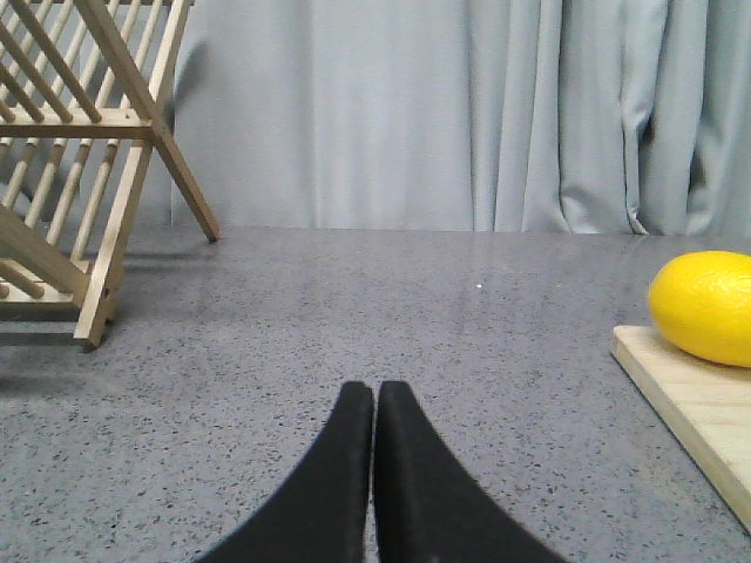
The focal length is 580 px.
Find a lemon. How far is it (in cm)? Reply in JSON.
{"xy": [699, 293], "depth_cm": 32.5}
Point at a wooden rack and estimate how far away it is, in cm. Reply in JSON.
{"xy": [87, 69], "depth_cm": 53.0}
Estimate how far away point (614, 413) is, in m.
0.32
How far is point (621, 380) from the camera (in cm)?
36.0
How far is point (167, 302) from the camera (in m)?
0.48
